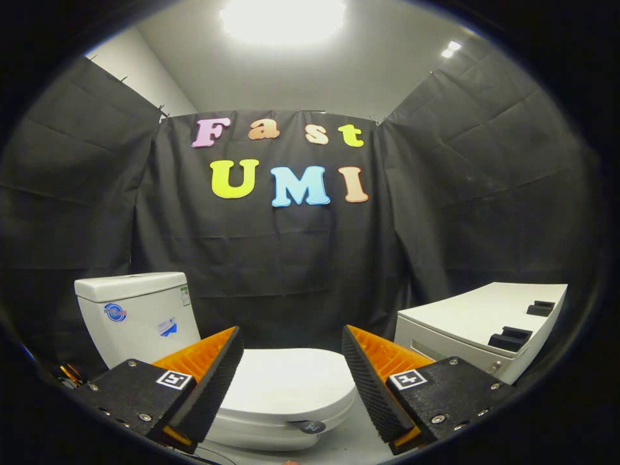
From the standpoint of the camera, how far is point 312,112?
1295 millimetres

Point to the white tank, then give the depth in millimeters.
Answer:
(137, 316), 303 millimeters

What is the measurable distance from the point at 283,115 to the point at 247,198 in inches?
29.58

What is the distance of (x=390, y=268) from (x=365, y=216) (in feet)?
1.235

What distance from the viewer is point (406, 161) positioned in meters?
1.117

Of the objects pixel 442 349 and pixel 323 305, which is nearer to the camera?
pixel 442 349

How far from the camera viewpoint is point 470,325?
28.6 cm

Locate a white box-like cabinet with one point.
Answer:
(480, 326)

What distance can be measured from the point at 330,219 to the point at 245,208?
0.465 m

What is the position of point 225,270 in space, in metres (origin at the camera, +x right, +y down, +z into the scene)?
(-0.429, 0.217, 0.993)

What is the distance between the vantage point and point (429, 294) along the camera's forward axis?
2.965ft

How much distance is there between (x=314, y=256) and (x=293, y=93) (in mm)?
1602

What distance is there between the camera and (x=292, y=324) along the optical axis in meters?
1.024

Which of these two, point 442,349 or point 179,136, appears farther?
point 179,136

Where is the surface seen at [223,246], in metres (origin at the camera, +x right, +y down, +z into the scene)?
(-0.437, 0.078, 1.011)

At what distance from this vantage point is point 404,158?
3.706ft

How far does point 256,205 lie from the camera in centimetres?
108.9

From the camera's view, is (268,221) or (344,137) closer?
(268,221)

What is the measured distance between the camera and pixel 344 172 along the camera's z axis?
4.083ft

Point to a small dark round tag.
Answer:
(310, 427)
